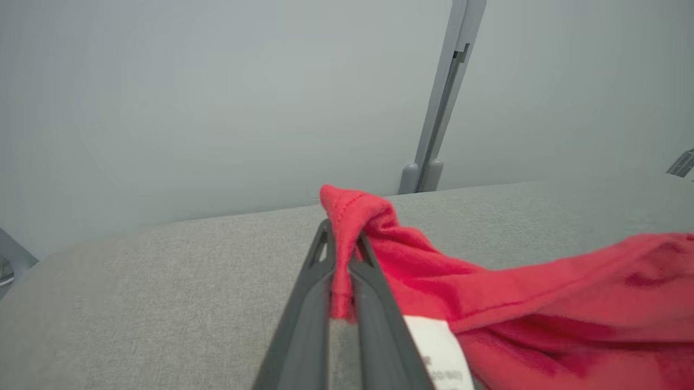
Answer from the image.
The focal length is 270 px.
Operator: The surface at (462,135) is how far from the camera?
(a) 32.4 cm (b) 131.4 cm (c) 264.9 cm (d) 65.2 cm
Robot: d
Operator: which of the grey post at (439,109) and the surface at (113,253) does the camera see from farther away
(a) the grey post at (439,109) (b) the surface at (113,253)
Robot: a
Operator: depth from camera for the pale wall at (217,97)
(a) 46.9 cm (b) 138.2 cm (c) 96.4 cm (d) 67.2 cm
Robot: a
Operator: Roughly how much farther back than the surface at (469,207) is the surface at (445,37)?
(a) 8.3 cm (b) 12.3 cm (c) 5.6 cm (d) 3.8 cm
Robot: b
Operator: Taking depth into account, what's the distance between the pale wall at (217,97) and the grey post at (439,109)?
(a) 45.2 cm (b) 21.4 cm (c) 4.8 cm (d) 10.1 cm
Robot: a
Operator: What is the depth value of the surface at (357,92)?
(a) 52.0 cm (b) 97.5 cm
Robot: a
